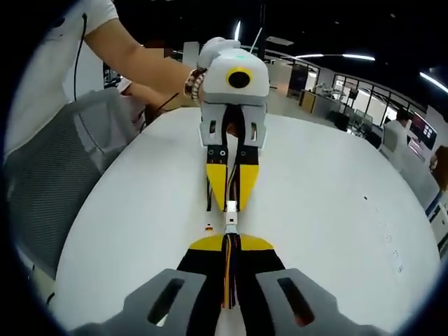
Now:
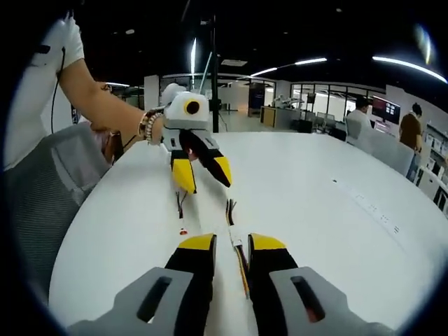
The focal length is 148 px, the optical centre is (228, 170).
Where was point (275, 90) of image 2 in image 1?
[318, 76]
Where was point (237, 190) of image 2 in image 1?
[271, 188]
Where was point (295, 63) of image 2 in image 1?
[343, 54]
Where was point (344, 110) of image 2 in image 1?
[383, 115]
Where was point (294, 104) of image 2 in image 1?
[335, 95]
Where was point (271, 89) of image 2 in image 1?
[314, 75]
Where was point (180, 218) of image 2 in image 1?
[208, 210]
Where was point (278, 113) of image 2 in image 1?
[318, 101]
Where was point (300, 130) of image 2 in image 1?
[337, 123]
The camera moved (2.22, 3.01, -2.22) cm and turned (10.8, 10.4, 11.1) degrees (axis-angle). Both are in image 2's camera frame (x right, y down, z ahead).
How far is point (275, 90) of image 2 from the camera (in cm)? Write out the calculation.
In image 1: (318, 76)
Lens distortion: too large to triangulate
Depth ≈ 553.4 cm
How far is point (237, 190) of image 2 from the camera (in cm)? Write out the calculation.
In image 1: (271, 188)
Lens distortion: small
With the camera's turn undone = (271, 188) rotated by (-10.8, -10.4, -11.1) degrees = (249, 210)
Parallax in y = 210 - 190 = 20 px
Pixels from centre = 210 - 170 = 40 px
Depth = (focal length * move down - pixels from centre * move ahead) / parallax = (148 * 3.01 - 40 * (-2.22)) / 20 = (445.48 - (-88.8)) / 20 = 534.28 / 20 = 26.7 cm
